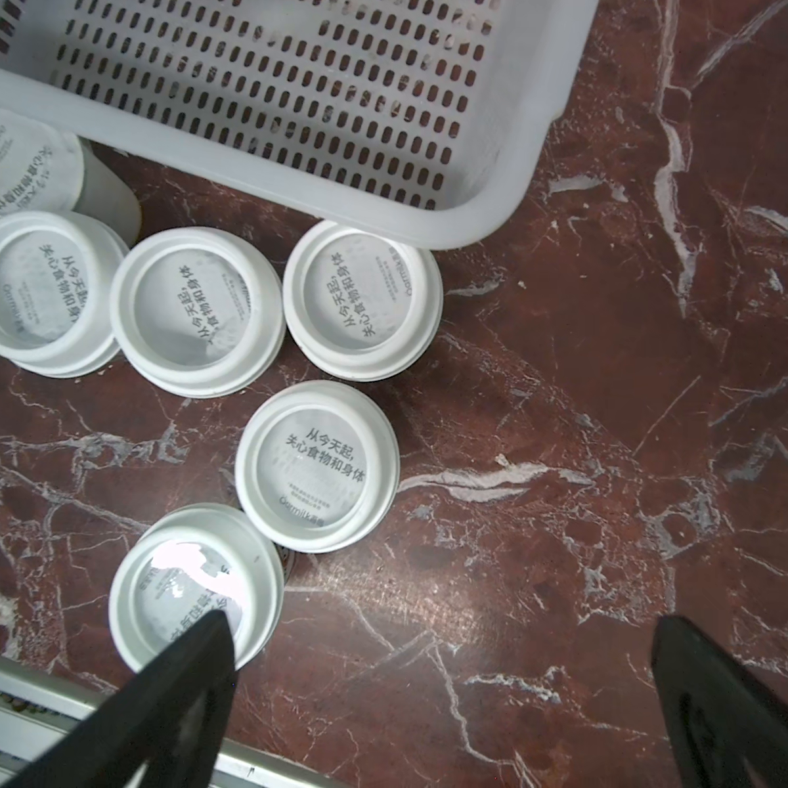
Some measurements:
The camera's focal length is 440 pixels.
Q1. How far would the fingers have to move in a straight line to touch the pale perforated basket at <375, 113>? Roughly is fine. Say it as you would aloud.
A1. eleven inches

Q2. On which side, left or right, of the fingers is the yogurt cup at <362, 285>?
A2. left

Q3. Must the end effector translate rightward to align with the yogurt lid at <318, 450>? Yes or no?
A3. no

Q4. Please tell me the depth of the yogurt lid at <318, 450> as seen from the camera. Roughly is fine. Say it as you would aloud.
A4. eight inches

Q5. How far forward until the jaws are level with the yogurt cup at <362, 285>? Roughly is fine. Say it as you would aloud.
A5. six inches

